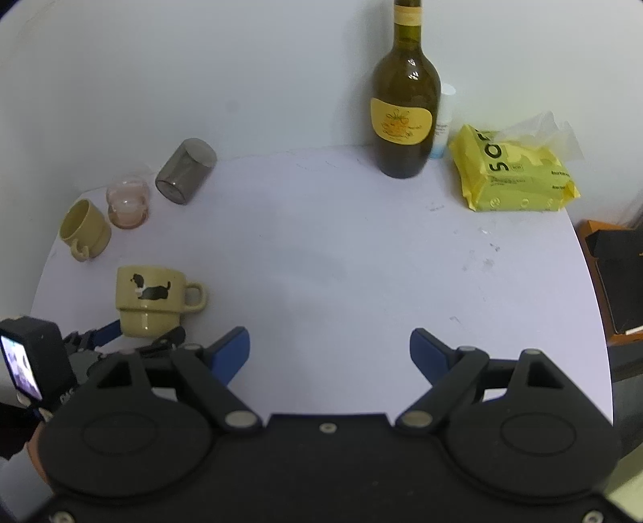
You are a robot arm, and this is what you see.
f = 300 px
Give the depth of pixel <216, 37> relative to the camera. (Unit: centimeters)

27.1 cm

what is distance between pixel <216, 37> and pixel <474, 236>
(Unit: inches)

15.9 in

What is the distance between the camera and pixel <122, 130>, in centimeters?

38.2 cm

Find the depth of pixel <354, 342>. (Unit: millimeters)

285 mm

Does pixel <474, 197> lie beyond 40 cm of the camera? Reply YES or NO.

NO

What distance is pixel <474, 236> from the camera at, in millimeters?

325 mm

